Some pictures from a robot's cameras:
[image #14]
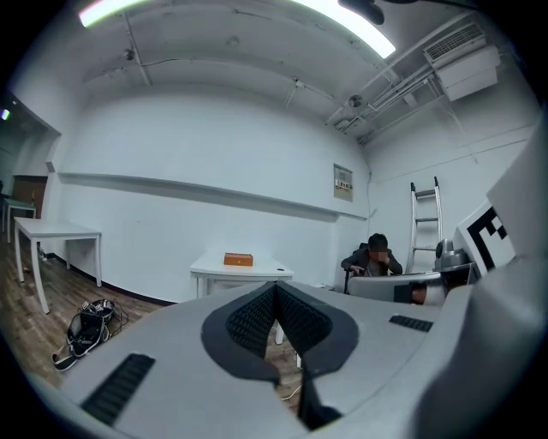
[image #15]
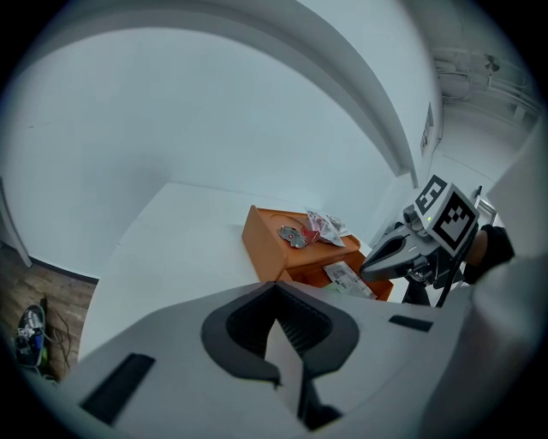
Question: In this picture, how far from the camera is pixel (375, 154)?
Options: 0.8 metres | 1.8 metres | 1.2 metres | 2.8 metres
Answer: 0.8 metres

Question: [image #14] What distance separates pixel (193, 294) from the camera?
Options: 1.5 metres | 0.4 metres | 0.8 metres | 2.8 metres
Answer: 0.8 metres

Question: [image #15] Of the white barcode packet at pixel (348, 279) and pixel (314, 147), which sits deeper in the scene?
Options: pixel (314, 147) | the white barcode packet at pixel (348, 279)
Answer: pixel (314, 147)

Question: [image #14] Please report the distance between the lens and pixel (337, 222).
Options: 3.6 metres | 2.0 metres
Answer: 2.0 metres

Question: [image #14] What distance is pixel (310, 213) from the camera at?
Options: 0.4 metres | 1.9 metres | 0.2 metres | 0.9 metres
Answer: 1.9 metres

